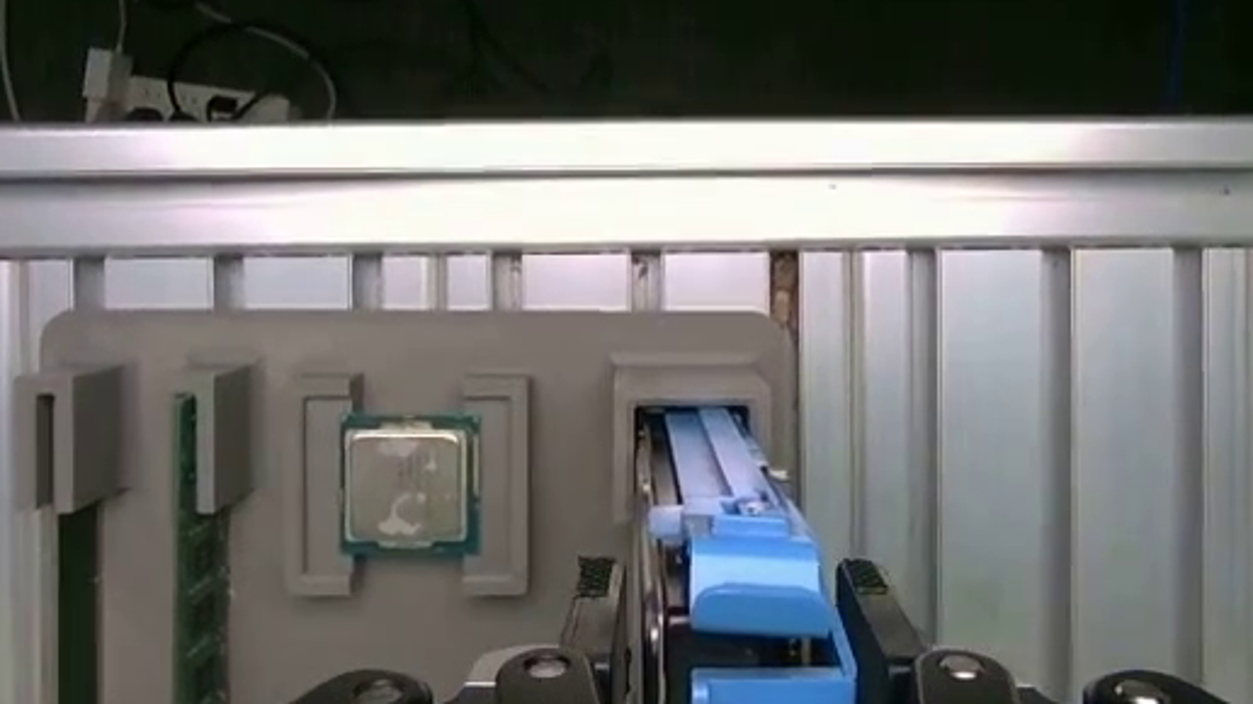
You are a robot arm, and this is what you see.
Could you tell me whether the square silver processor chip at (404, 469) would fit into a gap 1.4cm wide? Reply YES or NO.
NO
